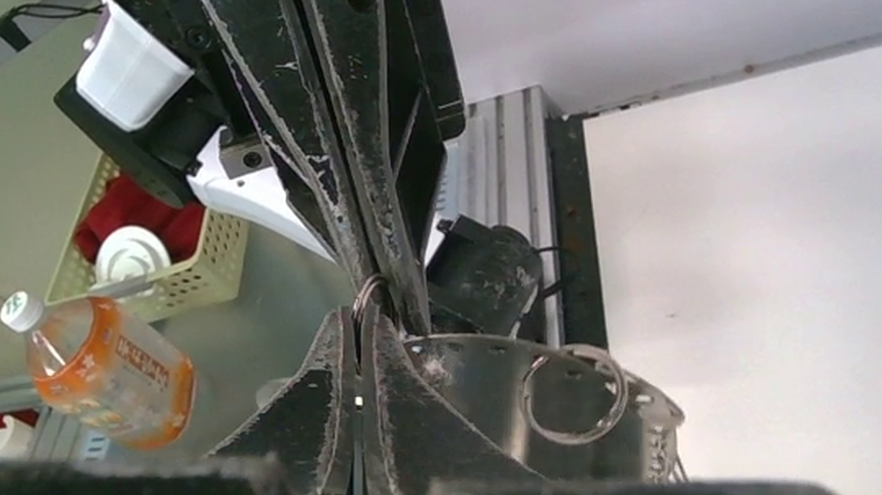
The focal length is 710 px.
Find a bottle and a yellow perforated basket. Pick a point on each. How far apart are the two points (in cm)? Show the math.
Bottle: at (113, 376), depth ≈ 60.2 cm
Yellow perforated basket: at (200, 283), depth ≈ 73.5 cm
Offset across the image ≈ 8.5 cm
Depth offset = 73.5 - 60.2 = 13.3 cm
Straight-line distance = √(offset across the image² + depth offset²) = √(8.5² + 13.3²) = 15.8 cm
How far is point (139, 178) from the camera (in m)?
0.540
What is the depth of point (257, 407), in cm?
65.6
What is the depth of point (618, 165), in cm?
64.0
